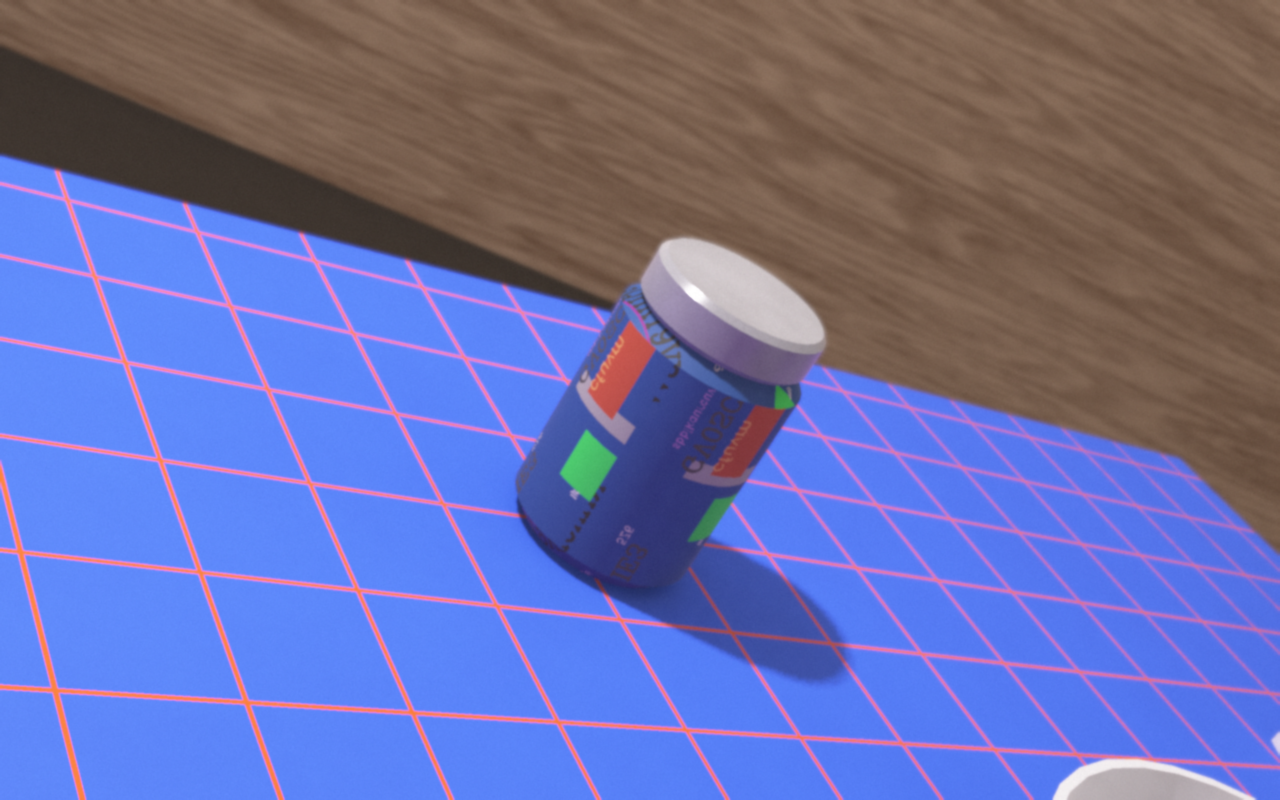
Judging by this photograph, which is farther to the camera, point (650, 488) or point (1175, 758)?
point (1175, 758)

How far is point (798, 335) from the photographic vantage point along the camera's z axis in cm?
48.3

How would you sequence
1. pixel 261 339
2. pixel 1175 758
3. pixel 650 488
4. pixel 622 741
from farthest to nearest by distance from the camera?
pixel 1175 758, pixel 261 339, pixel 650 488, pixel 622 741

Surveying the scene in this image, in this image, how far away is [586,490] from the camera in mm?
492

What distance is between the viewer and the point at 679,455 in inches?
18.99

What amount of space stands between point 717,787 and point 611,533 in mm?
83

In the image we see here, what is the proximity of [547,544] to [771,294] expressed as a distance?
101 mm

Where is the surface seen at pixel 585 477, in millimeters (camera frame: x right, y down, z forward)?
(-16, 23, 492)

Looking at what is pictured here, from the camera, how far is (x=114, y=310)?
494mm

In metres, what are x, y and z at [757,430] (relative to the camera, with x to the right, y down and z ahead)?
(0.034, 0.009, 0.486)

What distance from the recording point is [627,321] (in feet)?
1.588

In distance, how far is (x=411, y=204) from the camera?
316.5 centimetres

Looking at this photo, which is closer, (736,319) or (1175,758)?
(736,319)

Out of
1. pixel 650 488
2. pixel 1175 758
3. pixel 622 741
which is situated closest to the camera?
pixel 622 741

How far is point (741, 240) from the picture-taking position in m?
3.321

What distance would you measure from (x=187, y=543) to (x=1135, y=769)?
0.263 meters

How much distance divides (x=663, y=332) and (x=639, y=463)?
0.039 m

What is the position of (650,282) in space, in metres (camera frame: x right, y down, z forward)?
(0.003, -0.034, 0.484)

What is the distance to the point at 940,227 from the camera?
3380 mm

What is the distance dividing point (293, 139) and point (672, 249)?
2685 mm

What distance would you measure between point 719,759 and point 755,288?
137mm

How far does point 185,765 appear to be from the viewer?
14.06 inches

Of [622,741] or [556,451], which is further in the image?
[556,451]
